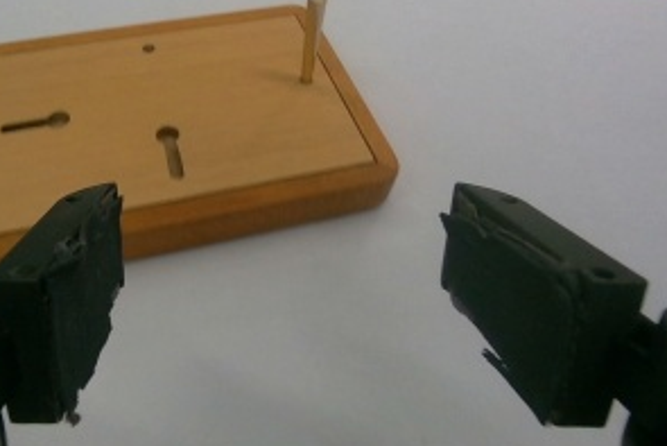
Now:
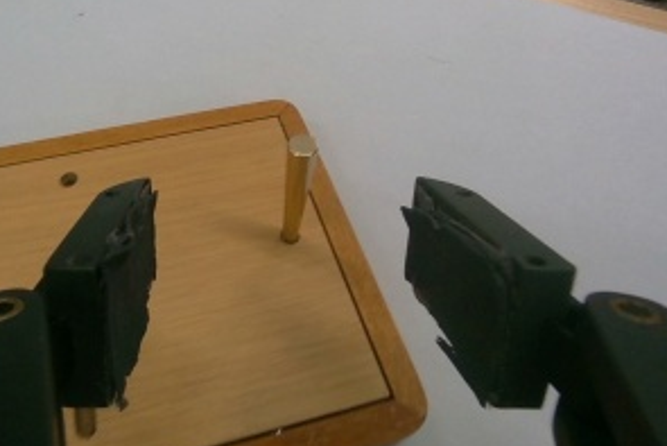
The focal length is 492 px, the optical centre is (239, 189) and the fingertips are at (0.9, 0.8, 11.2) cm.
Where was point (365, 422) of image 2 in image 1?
[358, 175]
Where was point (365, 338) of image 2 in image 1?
[357, 132]
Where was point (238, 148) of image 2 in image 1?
[267, 32]
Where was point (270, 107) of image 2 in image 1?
[288, 9]
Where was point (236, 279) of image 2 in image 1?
[269, 102]
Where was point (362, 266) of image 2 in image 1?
[356, 95]
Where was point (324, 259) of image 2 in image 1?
[330, 92]
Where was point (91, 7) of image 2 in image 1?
out of view
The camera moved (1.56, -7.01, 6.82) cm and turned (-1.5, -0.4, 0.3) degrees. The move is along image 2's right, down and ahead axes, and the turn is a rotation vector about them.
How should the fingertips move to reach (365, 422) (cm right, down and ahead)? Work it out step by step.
Same point in image 1: (358, 175)
Lens distortion: small
Without the rotation = (358, 175) rotated by (1.5, 0.4, -0.3) degrees = (362, 161)
Shift in y = 161 - 422 = -261 px
Pixels from centre = 161 - 189 = -28 px
Depth = (focal length * move down - pixels from centre * move ahead) / shift = (492 * (-7.01) - (-28) * 6.82) / (-261) = (-3448.92 - (-190.96)) / (-261) = -3257.96 / (-261) = 12.5 cm
Right of the camera = (x - centre x) * depth / focal length = (365 - 239) * 12.5 / 492 = 3.2 cm
Down from the camera = (y - centre y) * depth / focal length = (422 - 189) * 12.5 / 492 = 5.9 cm
Offset = (right, down, depth) - fingertips = (3.2, 5.9, 12.5) - (0.9, 0.8, 11.2) = (2.3, 5.1, 1.3) cm
Would closing now pinch that exact spot? no
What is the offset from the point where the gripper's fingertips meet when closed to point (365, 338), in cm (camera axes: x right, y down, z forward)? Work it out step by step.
Same point in image 1: (357, 132)
Lens distortion: small
Without the rotation = (357, 132) rotated by (1.5, 0.4, -0.3) degrees = (361, 118)
Shift in y = 118 - 338 = -220 px
Pixels from centre = 118 - 189 = -71 px
Depth = (focal length * move down - pixels from centre * move ahead) / shift = (492 * (-7.01) - (-71) * 6.82) / (-220) = (-3448.92 - (-484.22)) / (-220) = -2964.7 / (-220) = 13.5 cm
Right of the camera = (x - centre x) * depth / focal length = (365 - 239) * 13.5 / 492 = 3.5 cm
Down from the camera = (y - centre y) * depth / focal length = (338 - 189) * 13.5 / 492 = 4.1 cm
Offset = (right, down, depth) - fingertips = (3.5, 4.1, 13.5) - (0.9, 0.8, 11.2) = (2.6, 3.3, 2.3) cm
Would closing now pinch that exact spot? no
